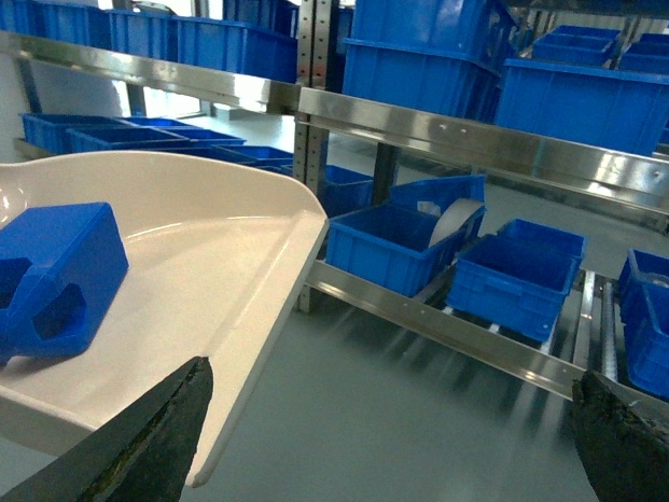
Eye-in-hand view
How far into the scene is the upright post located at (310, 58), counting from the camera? around 1.412 meters
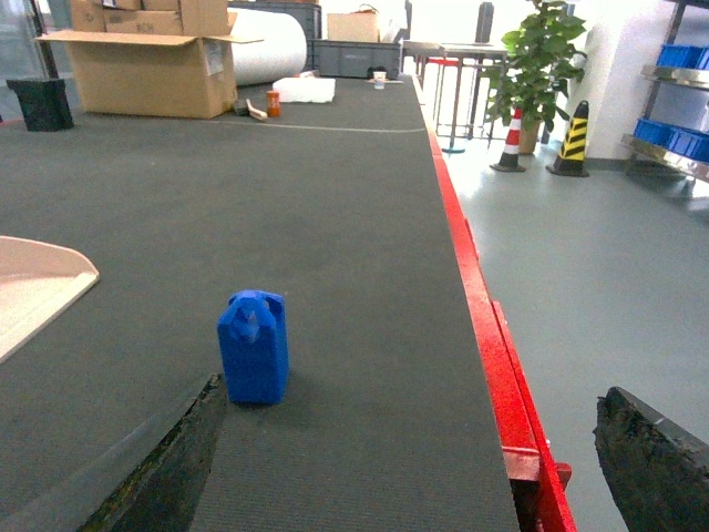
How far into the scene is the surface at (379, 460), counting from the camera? around 0.334 meters
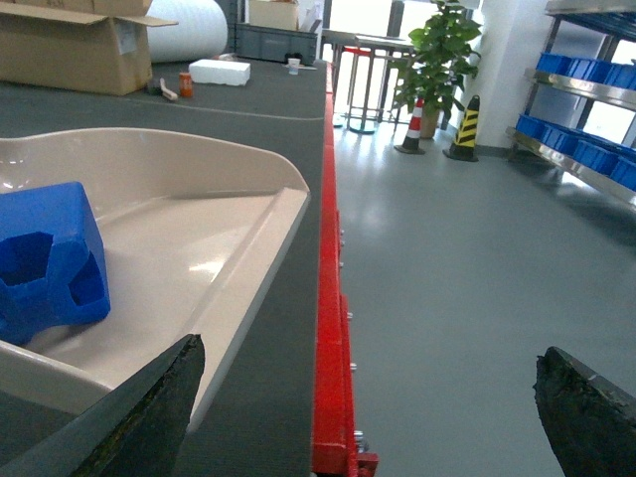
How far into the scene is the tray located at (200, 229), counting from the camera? around 0.296 meters
